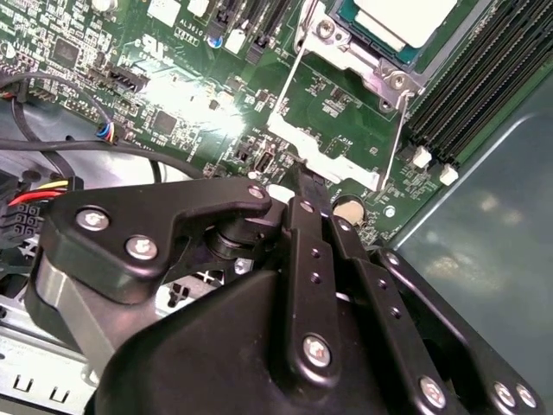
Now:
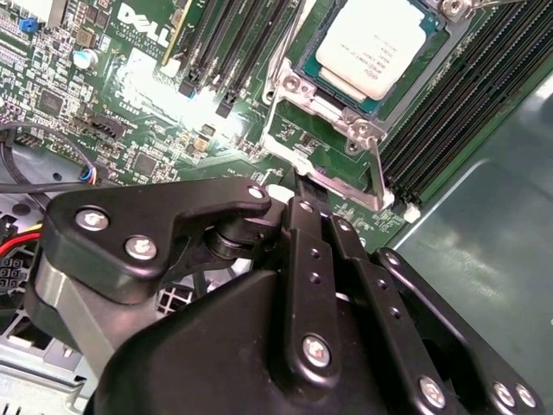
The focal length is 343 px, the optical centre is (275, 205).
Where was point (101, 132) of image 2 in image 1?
[120, 84]
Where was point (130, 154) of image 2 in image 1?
[149, 111]
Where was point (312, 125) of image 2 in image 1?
[344, 79]
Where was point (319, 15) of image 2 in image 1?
out of view
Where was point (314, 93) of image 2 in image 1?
[349, 41]
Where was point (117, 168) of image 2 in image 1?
[135, 127]
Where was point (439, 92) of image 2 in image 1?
[482, 40]
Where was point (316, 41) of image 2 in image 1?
out of view
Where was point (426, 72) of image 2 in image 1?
[469, 18]
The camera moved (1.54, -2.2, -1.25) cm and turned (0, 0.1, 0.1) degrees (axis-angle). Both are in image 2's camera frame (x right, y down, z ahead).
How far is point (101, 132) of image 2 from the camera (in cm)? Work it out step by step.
Match in image 1: (120, 84)
Lens distortion: small
Corrected for the turn = (120, 84) rotated by (0, -0.1, -0.1) degrees = (119, 84)
Parallax in y = 84 − 132 = -48 px
Pixels from centre = 84 − 205 = -121 px
Depth = (focal length × move down − pixels from centre × move ahead) ÷ parallax = (343 × (-2.2) − (-121) × (-1.25)) ÷ (-48) = (-754.6 − 151.25) ÷ (-48) = -905.85 ÷ (-48) = 18.9 cm
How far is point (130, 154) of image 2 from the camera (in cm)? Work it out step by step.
Match in image 1: (149, 111)
Lens distortion: small
Corrected for the turn = (149, 111) rotated by (0, -0.1, -0.1) degrees = (148, 111)
Parallax in y = 111 − 154 = -43 px
Pixels from centre = 111 − 205 = -94 px
Depth = (focal length × move down − pixels from centre × move ahead) ÷ parallax = (343 × (-2.2) − (-94) × (-1.25)) ÷ (-43) = (-754.6 − 117.5) ÷ (-43) = -872.1 ÷ (-43) = 20.3 cm
